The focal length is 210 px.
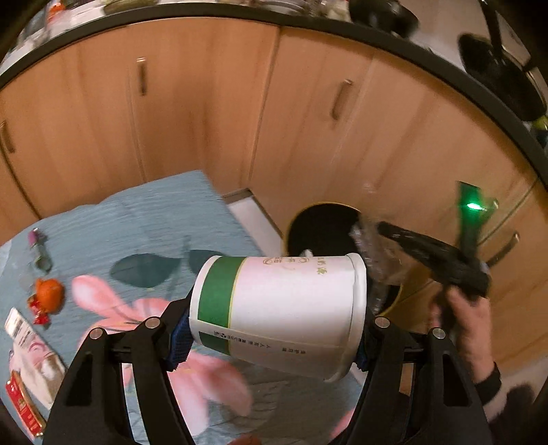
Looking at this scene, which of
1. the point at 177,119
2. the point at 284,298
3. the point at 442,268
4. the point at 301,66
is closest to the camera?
the point at 284,298

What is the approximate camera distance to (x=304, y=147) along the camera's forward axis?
53.5 cm

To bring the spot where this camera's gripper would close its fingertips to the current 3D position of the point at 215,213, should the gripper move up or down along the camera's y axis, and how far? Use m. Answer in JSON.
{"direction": "up", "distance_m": 0.058}

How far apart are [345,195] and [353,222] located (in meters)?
0.08

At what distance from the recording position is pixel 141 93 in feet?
1.21

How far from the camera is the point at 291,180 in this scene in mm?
634

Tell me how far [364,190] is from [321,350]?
426mm

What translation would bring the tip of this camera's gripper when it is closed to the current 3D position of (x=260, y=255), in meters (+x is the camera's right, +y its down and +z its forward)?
(-0.011, -0.001, 0.146)

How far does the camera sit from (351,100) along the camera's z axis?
0.36 meters

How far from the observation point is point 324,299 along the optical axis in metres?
0.07

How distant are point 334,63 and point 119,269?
1.805ft

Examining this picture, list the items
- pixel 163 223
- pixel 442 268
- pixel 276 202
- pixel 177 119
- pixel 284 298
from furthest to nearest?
pixel 276 202 > pixel 177 119 > pixel 163 223 > pixel 442 268 > pixel 284 298

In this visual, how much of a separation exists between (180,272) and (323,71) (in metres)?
0.50

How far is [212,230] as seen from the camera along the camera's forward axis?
0.28 m

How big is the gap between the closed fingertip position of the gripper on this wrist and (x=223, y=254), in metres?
0.14

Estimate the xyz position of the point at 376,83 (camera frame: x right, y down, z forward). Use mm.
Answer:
(206, -280, 292)

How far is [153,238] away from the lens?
249 millimetres

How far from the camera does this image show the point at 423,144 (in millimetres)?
271

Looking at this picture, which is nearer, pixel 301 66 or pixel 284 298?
pixel 284 298

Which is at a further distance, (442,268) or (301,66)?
(301,66)

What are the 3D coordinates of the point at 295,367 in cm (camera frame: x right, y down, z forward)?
(1.1, 5.7, 7.4)

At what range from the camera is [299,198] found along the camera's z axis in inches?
25.06

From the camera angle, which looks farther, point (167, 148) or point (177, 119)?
point (167, 148)

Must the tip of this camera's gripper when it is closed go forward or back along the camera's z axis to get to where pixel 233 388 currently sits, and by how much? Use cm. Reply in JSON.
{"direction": "forward", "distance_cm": 3.8}

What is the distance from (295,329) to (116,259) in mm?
255

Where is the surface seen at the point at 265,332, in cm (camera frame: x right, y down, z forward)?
(-0.1, 3.9, 7.2)

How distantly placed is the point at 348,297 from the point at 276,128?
635 mm
